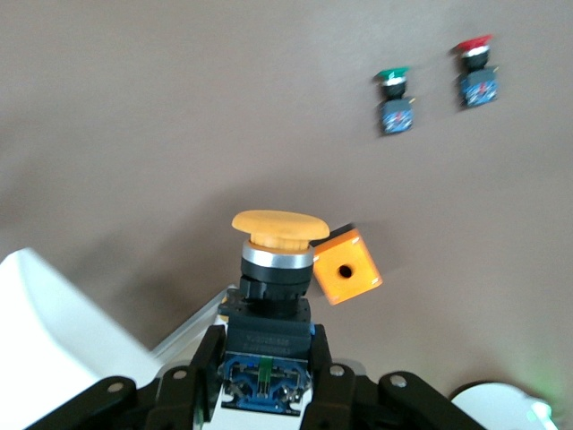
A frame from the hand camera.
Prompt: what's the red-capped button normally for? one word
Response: Stopping

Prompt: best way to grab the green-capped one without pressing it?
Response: Grip the body sides, not the cap.

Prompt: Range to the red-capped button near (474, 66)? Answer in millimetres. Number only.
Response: 424

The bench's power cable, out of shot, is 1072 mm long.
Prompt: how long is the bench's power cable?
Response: 1072 mm

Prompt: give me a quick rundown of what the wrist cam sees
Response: A yellow-capped push button sits between the black gripper fingers, with an orange block with a dark round hole just behind it. Two more buttons, one green-capped and one red-capped, lie farther away on a plain greyish surface. There are bright white shapes at the lower left and lower right.

